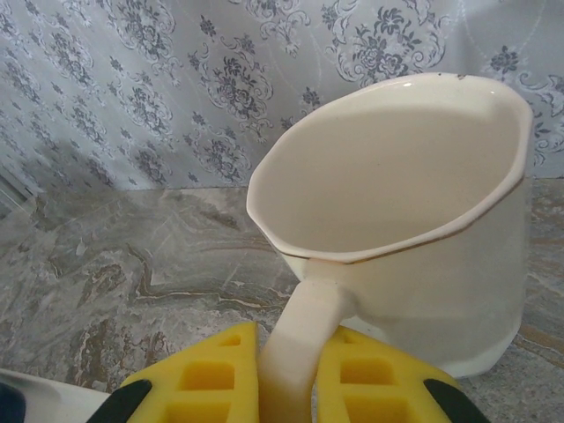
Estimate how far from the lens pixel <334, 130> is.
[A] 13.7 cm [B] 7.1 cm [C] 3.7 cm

A

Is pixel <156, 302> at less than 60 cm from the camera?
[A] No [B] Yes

B

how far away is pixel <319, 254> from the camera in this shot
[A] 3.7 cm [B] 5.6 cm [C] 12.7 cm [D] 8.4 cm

D

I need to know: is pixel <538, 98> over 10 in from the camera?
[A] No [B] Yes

A

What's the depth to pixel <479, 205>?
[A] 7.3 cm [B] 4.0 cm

A

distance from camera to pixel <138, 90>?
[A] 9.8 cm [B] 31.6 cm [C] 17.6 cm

B

